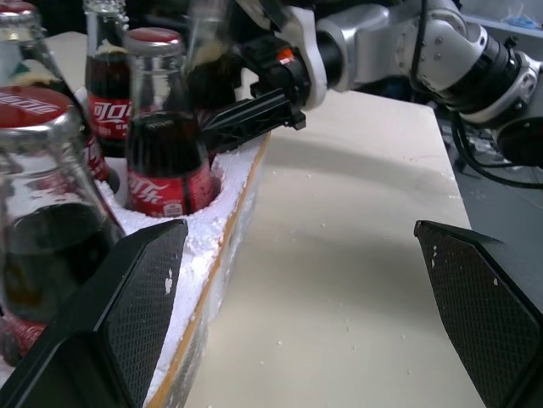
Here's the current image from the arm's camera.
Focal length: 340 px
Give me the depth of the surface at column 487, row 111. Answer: About 28.3 centimetres.
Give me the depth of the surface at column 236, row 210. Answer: About 20.4 centimetres.
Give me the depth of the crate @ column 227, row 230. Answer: About 19.3 centimetres.
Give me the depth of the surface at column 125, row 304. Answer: About 6.2 centimetres.
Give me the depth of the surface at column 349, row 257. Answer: About 31.0 centimetres.
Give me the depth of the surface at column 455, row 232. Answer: About 8.3 centimetres.
